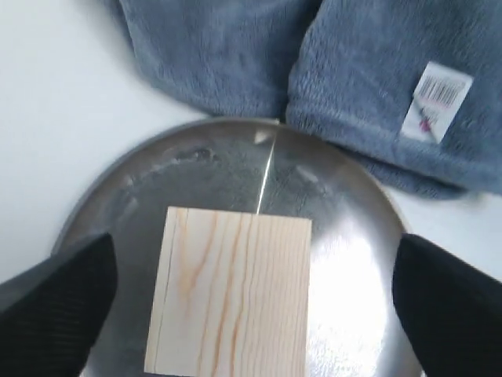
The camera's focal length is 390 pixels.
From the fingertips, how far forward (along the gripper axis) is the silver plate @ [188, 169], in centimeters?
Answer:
17.2 cm forward.
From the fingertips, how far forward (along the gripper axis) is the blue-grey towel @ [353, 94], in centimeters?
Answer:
15.5 cm forward.
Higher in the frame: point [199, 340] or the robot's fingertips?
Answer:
In the frame, the robot's fingertips appear higher than point [199, 340].
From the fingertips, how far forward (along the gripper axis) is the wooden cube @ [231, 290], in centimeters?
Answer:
6.0 cm forward.
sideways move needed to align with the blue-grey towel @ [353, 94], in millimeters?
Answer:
Roughly 68 mm to the right for the blue-grey towel @ [353, 94].
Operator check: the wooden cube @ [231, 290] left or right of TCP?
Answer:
That's left.
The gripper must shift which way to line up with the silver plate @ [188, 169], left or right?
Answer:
Hmm, left.
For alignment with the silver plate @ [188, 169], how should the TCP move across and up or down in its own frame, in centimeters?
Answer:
The in-plane displacement from the gripper axis to the silver plate @ [188, 169] amounts to 4.6 cm to the left and 2.5 cm down.
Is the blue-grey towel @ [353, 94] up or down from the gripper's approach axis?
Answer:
In the tool frame, pointing straight at the blue-grey towel @ [353, 94] requires the gripper to move up.
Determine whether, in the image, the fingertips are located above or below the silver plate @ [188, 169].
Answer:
The fingertips appear below the silver plate @ [188, 169] in the image.
